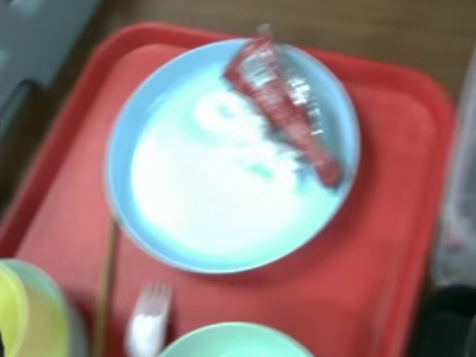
Prompt: Before grasping the pale mint bowl near <246, 345>, what lateral and vertical alignment move is needed?
(A) right 0.007 meters; up 0.144 meters
(B) right 0.007 meters; down 0.144 meters
Response: (B) right 0.007 meters; down 0.144 meters

Prompt: Side offset from my fingertips to the white plastic fork near <150, 314>?
(A) left 0.057 meters
(B) right 0.057 meters
Response: (A) left 0.057 meters

Prompt: How much farther forward along the approach axis is the blue-white plate near <219, 219> than the fingertips?
(A) 0.066 meters
(B) 0.150 meters
(C) 0.226 meters
(D) 0.099 meters
Response: (C) 0.226 meters

Prompt: Distance from the jaw tips to the white plastic fork near <150, 314> along the approach axis?
(A) 0.041 meters
(B) 0.182 meters
(C) 0.381 meters
(D) 0.086 meters
Response: (B) 0.182 meters

Prompt: Does aligning the hand with the blue-white plate near <219, 219> involve moving right?
(A) Yes
(B) No
Response: (B) No

Prompt: After a 0.34 meters push forward along its pointing axis, is the end effector still shy of the pale mint bowl near <246, 345>?
(A) No
(B) Yes
Response: (A) No

